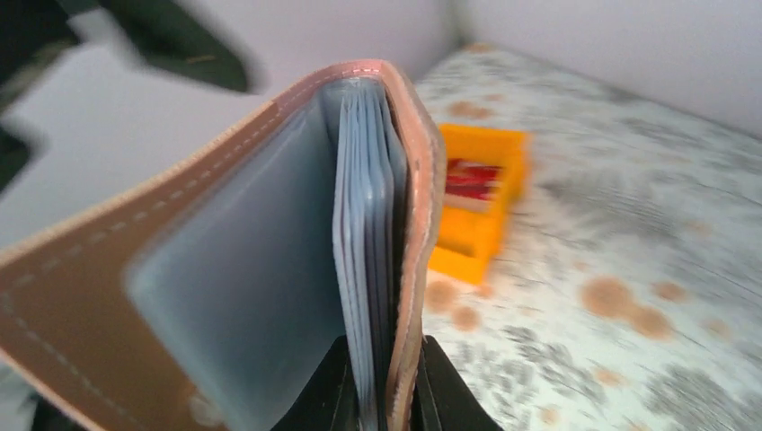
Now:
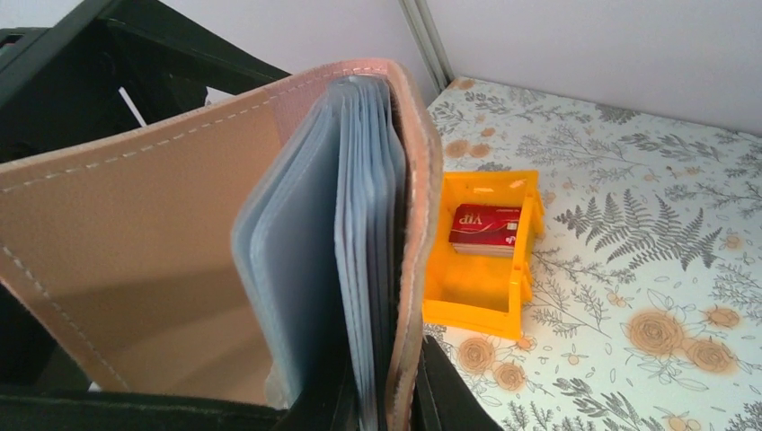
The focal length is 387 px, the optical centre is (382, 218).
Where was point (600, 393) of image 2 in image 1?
[544, 343]
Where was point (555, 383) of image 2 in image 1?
[506, 330]
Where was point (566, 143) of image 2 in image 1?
[565, 117]
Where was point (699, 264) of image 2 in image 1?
[660, 243]
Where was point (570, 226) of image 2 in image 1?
[549, 194]
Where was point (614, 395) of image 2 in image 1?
[556, 346]
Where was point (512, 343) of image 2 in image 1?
[473, 290]
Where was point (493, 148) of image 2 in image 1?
[494, 113]
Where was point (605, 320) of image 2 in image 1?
[563, 280]
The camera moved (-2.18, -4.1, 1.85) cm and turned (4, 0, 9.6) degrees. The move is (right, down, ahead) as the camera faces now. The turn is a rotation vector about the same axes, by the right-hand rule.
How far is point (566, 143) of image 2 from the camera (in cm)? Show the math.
Same point in image 1: (565, 117)
Lens distortion: small
With the camera's turn undone = (565, 117) rotated by (-4, 0, -9.6) degrees = (545, 117)
Disparity in y = 117 - 143 = -26 px
Pixels from centre = 117 - 218 = -101 px
Depth = (focal length * move down - pixels from centre * move ahead) / disparity = (387 * (-4.1) - (-101) * 1.85) / (-26) = (-1586.7 - (-186.85)) / (-26) = -1399.85 / (-26) = 53.8 cm
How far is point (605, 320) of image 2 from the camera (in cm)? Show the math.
Same point in image 1: (563, 280)
Lens distortion: small
With the camera's turn undone = (563, 280) rotated by (-4, 0, -9.6) degrees = (575, 276)
Disparity in y = 276 - 320 = -44 px
Pixels from centre = 276 - 218 = 58 px
Depth = (focal length * move down - pixels from centre * move ahead) / disparity = (387 * (-4.1) - 58 * 1.85) / (-44) = (-1586.7 - 107.3) / (-44) = -1694 / (-44) = 38.5 cm
